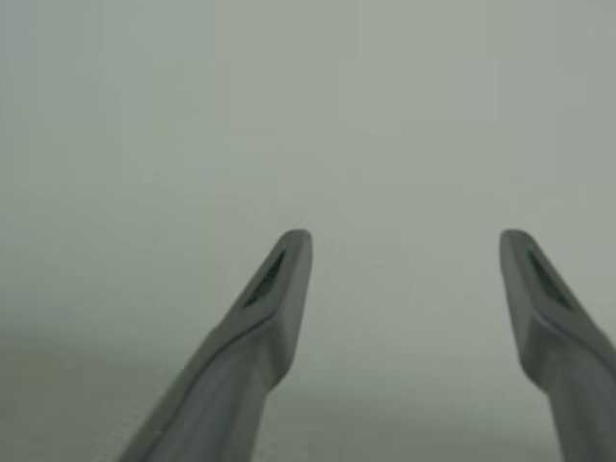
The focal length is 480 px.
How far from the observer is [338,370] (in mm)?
601

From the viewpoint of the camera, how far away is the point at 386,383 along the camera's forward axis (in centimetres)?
58.7

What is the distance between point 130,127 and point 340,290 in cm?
31.5

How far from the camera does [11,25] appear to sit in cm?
57.1

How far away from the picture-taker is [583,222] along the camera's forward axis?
0.486 meters

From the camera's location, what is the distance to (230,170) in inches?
23.32

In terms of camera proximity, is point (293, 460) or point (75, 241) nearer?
point (293, 460)

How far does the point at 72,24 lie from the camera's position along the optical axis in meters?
0.559

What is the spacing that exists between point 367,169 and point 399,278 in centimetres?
13.5

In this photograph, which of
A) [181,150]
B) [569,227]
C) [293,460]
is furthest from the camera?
[181,150]

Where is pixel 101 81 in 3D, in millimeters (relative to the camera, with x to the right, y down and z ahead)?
(-233, -172, 590)

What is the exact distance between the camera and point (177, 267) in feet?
2.089

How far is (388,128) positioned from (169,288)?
34.4 cm

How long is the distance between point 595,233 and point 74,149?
621 mm

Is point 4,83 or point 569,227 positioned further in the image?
point 4,83

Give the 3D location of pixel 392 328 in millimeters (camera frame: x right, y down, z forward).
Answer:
(102, 118, 573)

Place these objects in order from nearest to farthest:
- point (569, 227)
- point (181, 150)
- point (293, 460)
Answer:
point (293, 460) → point (569, 227) → point (181, 150)

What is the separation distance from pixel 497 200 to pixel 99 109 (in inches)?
18.70

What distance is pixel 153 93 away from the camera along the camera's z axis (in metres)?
0.591

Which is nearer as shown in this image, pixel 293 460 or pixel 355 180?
pixel 293 460

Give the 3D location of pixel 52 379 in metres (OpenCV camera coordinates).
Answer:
(-0.233, 0.137, 0.491)

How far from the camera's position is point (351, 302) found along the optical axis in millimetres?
581

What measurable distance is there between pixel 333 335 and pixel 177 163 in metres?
0.281
